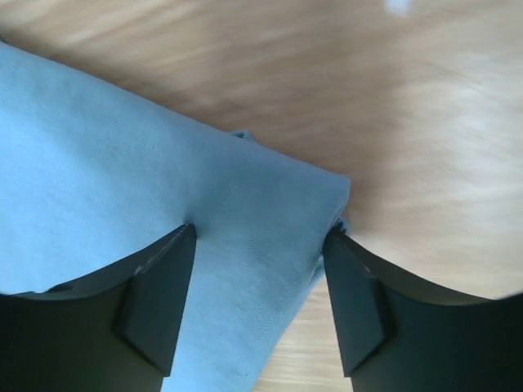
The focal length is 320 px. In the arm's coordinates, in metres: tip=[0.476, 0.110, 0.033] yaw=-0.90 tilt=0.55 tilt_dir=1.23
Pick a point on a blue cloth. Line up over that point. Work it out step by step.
Blue cloth: pixel (106, 169)
Spot straight below the gripper: (256, 234)
Offset right in the image ≈ -0.072 m
Offset up in the image ≈ 0.027 m
Image right, in the arm's axes = (cos(yaw), sin(yaw)) = (cos(-0.90), sin(-0.90)) = (0.622, -0.783)
Image up, in the arm's axes = (-sin(yaw), cos(yaw)) = (0.783, 0.622)
Move = offset right × image right + offset up × image up = -0.072 × (0.622, -0.783) + 0.027 × (0.783, 0.622) = (-0.024, 0.073) m
Goal = tip + move = (0.476, 0.110) + (-0.024, 0.073) = (0.452, 0.183) m
Distance to move = √((-0.024)² + 0.073²) = 0.077 m
Lined up to begin with (within 0.02 m)? 0.077 ≥ 0.02, so no
